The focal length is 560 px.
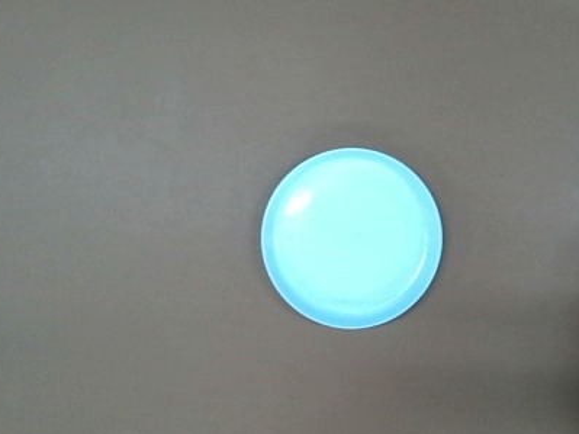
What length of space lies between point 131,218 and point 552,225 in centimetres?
44.9

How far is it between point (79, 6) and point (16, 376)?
40.1 cm

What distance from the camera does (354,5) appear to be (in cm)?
60.3

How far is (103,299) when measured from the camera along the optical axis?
24.66 inches

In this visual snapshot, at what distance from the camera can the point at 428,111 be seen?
0.59 metres

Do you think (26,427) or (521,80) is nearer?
(521,80)

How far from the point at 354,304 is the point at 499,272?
15.9 centimetres

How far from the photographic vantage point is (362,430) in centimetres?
59.0

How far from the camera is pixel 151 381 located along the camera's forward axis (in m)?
0.62

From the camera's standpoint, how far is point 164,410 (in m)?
0.62

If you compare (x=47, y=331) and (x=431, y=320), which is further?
(x=47, y=331)

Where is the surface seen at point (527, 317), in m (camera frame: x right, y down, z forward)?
(0.255, 0.107, 0.573)

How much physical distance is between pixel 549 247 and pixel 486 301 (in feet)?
0.29

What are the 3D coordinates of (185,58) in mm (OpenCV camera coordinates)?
(-107, -164, 622)

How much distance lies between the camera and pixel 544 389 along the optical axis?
568 millimetres

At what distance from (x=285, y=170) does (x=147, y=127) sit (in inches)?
6.00

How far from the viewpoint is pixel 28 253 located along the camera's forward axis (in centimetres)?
63.7

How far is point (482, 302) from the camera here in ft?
1.90

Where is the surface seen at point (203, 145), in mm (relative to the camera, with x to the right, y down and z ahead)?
(-88, -74, 618)

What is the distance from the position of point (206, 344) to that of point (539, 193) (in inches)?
15.39
